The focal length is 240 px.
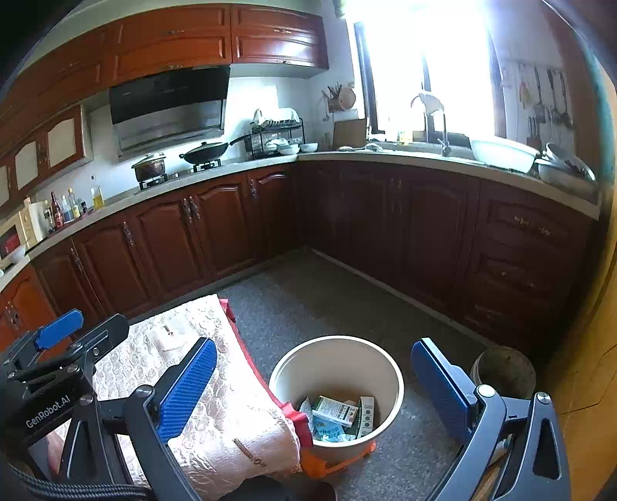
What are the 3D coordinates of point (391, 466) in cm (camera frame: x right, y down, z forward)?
(27.7, 65.1, 57.4)

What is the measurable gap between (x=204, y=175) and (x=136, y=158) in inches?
29.34

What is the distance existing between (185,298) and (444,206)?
63.41 inches

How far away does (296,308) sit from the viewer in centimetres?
138.2

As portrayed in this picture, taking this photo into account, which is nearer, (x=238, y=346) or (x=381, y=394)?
(x=238, y=346)

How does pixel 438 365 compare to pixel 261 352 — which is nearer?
pixel 438 365

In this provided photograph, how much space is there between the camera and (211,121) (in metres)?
1.510

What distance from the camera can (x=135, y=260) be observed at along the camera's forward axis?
1.167 meters

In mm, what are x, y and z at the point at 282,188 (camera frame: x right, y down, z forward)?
(-192, -615, 1629)

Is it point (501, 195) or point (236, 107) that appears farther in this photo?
point (236, 107)

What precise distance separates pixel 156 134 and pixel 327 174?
1.354 meters

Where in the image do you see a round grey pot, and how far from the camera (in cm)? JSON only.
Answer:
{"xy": [503, 370], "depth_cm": 64.1}

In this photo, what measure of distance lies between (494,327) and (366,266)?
2.816 feet

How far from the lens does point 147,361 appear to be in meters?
0.398

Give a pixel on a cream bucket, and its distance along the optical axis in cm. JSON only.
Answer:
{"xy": [397, 385], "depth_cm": 42.2}

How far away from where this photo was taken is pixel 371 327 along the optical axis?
1190 mm

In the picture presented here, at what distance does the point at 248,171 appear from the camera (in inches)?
56.13

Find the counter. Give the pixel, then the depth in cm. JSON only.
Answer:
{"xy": [216, 174], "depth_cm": 130.5}

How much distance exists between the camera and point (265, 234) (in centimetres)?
169.0

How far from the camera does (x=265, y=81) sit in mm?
1657
